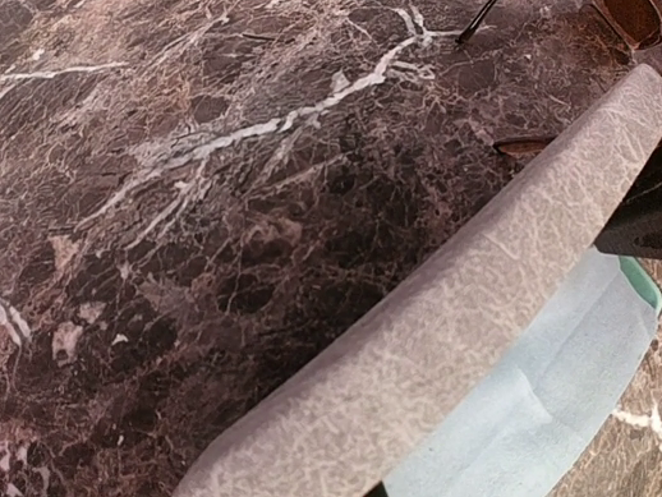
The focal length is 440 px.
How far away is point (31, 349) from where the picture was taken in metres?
0.135

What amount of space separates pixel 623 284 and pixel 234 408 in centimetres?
15.5

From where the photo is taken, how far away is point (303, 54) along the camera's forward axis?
0.193m

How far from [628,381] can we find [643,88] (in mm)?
113

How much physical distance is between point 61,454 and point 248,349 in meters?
0.080

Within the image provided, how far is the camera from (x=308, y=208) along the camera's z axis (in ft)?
0.535

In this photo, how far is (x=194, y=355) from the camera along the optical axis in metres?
0.140

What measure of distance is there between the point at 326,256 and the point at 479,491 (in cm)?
9.7

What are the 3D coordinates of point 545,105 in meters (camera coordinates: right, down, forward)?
(0.107, -0.071, 0.193)

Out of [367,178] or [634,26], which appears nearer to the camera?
[367,178]

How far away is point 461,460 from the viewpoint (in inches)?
4.89

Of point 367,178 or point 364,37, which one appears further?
point 364,37

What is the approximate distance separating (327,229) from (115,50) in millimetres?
145

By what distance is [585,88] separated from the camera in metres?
0.202

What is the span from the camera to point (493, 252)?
6.9 cm

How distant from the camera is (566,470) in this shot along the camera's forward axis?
0.130 meters

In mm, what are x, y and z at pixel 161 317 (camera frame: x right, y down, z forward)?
(-59, 24, 144)

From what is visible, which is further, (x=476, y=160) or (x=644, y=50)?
(x=644, y=50)

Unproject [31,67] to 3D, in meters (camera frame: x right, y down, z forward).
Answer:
(-0.161, -0.095, 0.183)

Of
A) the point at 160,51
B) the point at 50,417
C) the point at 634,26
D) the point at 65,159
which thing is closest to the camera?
the point at 50,417

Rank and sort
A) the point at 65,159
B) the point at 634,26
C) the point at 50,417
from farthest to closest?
the point at 634,26
the point at 65,159
the point at 50,417

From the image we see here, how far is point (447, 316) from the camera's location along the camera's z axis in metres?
0.065

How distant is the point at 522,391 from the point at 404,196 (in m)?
0.085
